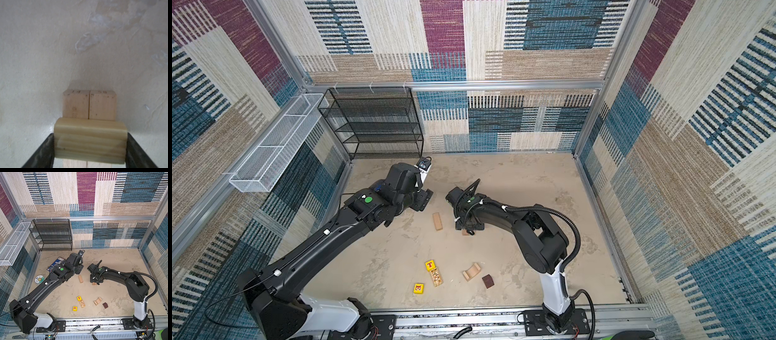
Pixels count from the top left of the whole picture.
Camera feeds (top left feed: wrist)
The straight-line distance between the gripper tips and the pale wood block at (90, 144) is 0.8 centimeters.
